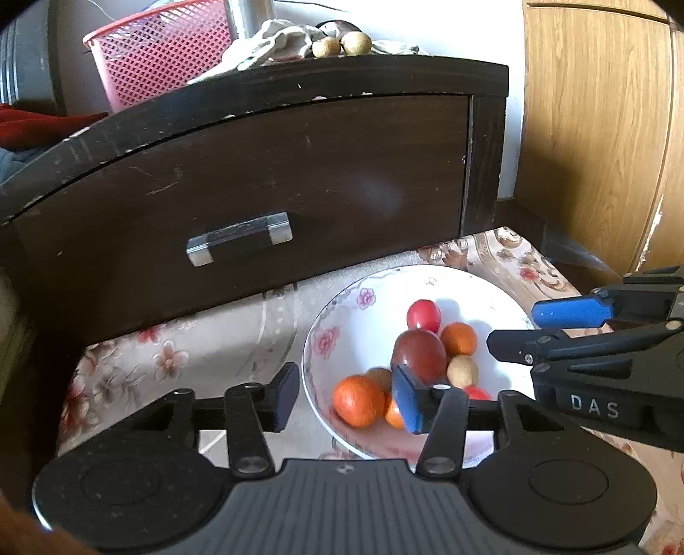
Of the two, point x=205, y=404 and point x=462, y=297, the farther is point x=462, y=297.
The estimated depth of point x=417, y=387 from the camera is one hundred eleven millimetres.
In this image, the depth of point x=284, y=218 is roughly two hundred sixty millimetres.
